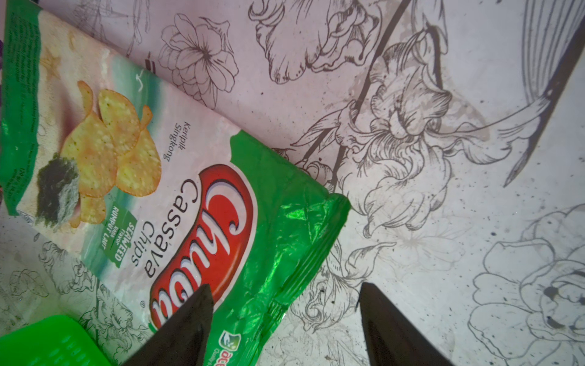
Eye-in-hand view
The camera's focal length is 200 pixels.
The distance between the lens and pixel (468, 33) is 11.0 cm.
For pixel (258, 191) versus pixel (172, 194), the deeper object is pixel (172, 194).
Pixel (468, 33) and pixel (272, 202) are 13.9 cm apart.
Between pixel (266, 226) and pixel (65, 322), the lens is nearest to pixel (266, 226).
Pixel (172, 194) lies at a distance from pixel (258, 191) of about 7.6 cm.
The distance from pixel (266, 226) to pixel (235, 201) is 2.6 cm.
From the viewpoint of this photo, pixel (235, 201) is 13.8 cm away.
Pixel (272, 202) appears at a camera distance of 12.9 cm.
